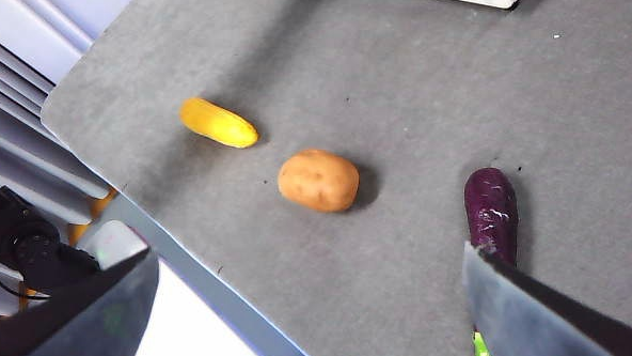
How far in front of the end effector tip, along its axis, is the eggplant at pixel (491, 215)?

24.3 cm

How far in front of the end effector tip, along its axis, is the potato at pixel (317, 181)?

32.2 cm

Align with the eggplant at pixel (491, 215): left or right?

right

